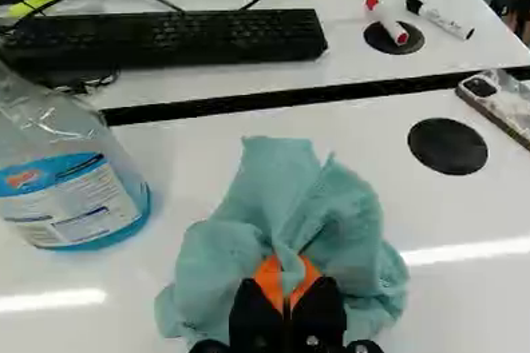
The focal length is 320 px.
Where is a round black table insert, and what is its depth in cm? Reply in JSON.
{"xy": [447, 146], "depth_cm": 37.3}
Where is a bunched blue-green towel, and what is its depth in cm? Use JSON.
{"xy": [277, 201], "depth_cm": 15.7}
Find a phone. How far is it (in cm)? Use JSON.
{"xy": [526, 119], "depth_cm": 38.3}
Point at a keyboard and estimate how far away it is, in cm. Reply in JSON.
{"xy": [165, 40], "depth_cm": 42.9}
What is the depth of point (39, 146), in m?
0.21
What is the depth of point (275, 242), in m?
0.15
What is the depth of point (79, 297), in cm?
28.2
